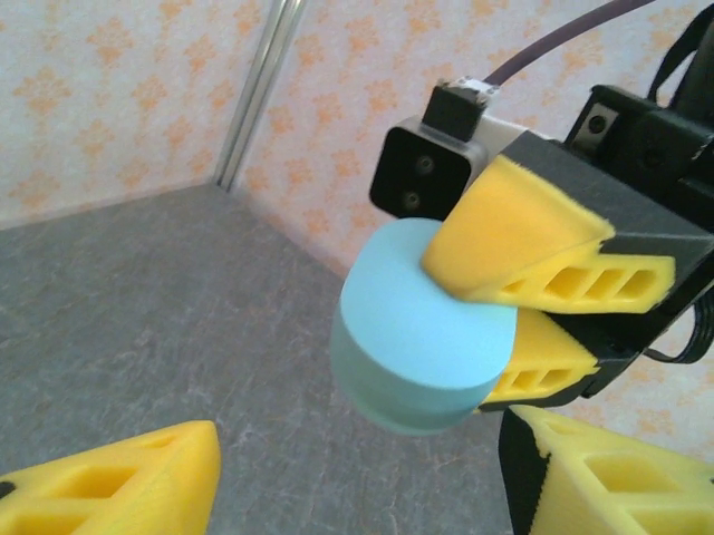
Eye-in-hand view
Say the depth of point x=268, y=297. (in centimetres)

Looks like 63.4 cm.

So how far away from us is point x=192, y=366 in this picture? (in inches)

Approximately 19.0 in.

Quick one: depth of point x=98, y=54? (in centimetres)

Estimated at 49.3 cm.

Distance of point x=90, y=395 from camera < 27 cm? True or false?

False.

